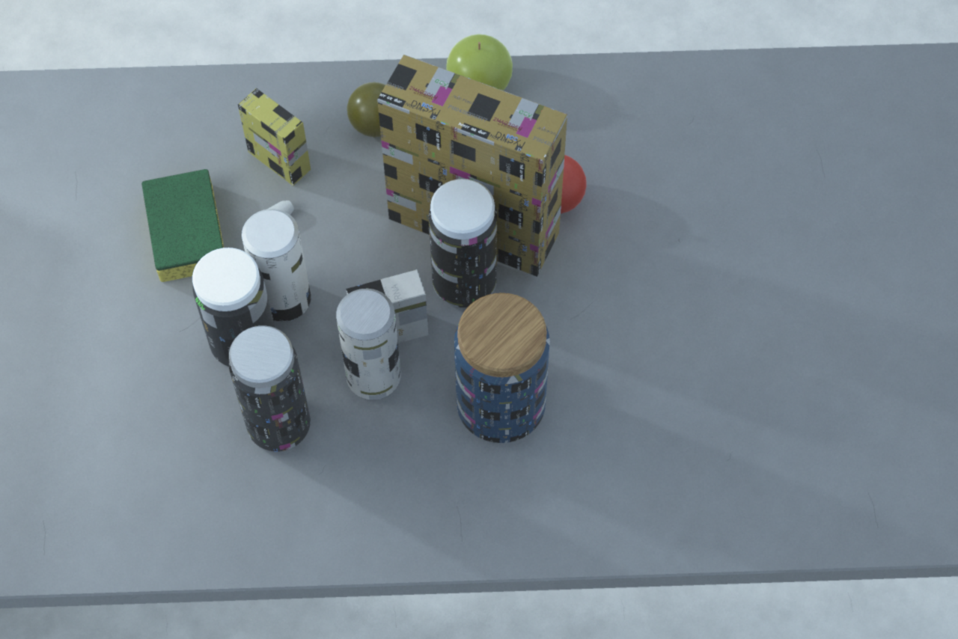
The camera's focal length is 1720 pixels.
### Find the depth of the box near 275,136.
approx. 1.71 metres

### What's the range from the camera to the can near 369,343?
approx. 1.56 metres

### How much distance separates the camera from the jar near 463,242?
approx. 1.60 metres

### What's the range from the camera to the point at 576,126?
approx. 1.81 metres

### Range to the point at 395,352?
approx. 1.61 metres

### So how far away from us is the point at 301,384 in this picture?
approx. 1.57 metres

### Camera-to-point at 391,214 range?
approx. 1.75 metres

